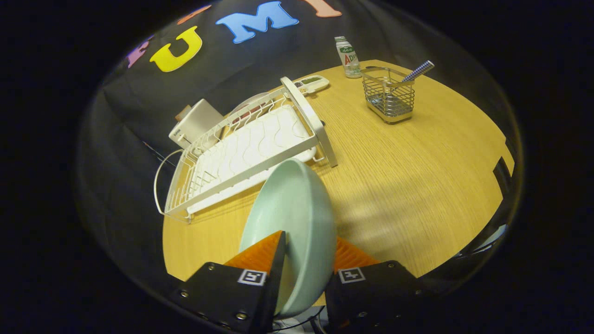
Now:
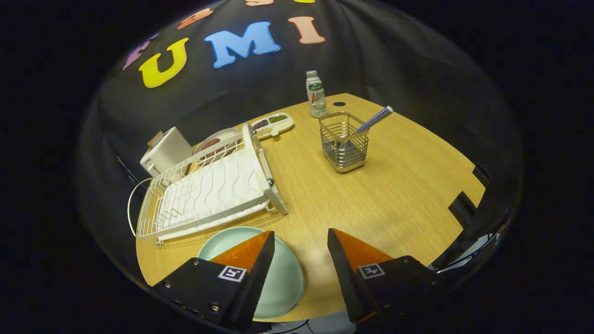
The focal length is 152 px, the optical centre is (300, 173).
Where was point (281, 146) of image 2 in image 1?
[320, 102]
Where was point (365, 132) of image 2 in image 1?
[411, 83]
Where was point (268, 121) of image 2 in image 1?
[301, 83]
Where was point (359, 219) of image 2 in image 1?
[417, 170]
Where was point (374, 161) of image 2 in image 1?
[420, 115]
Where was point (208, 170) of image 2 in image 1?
[243, 130]
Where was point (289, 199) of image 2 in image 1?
[338, 150]
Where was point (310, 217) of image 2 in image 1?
[363, 168]
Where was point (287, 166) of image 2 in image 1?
[331, 119]
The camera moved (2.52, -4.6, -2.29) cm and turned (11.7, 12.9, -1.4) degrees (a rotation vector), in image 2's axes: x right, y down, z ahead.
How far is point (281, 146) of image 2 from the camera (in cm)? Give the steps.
Same point in image 1: (320, 102)
Lens distortion: too large to triangulate
Depth by eye ~ 41.3 cm
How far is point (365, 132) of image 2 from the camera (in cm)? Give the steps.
Same point in image 1: (411, 83)
Lens distortion: too large to triangulate
Depth by eye ~ 23.2 cm
